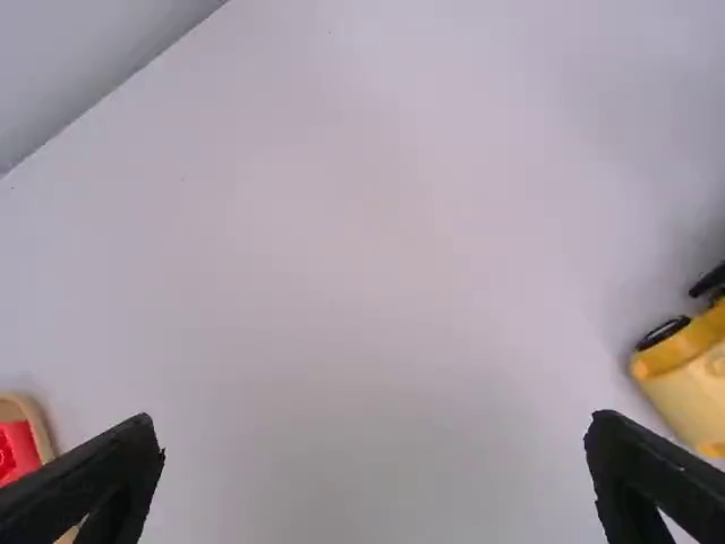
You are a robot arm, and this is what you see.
I need to point straight at the red block @ (17, 450). How much left/right, how much up/down? (Unit: inches) Digits only. Positive means left and up.

(8.7, -5.7)

How much lateral travel brings the tool tip in line with the yellow taxi @ (691, 380)? (Unit: inches) Digits only. Use signs: + is left.

-5.3

Estimate depth: the red block @ (17, 450). (Unit: inches) Digits only.

10.7

What is the remaining forward travel for the fingers to reach the yellow taxi @ (691, 380)? (Unit: inches) Digits only.

3.1

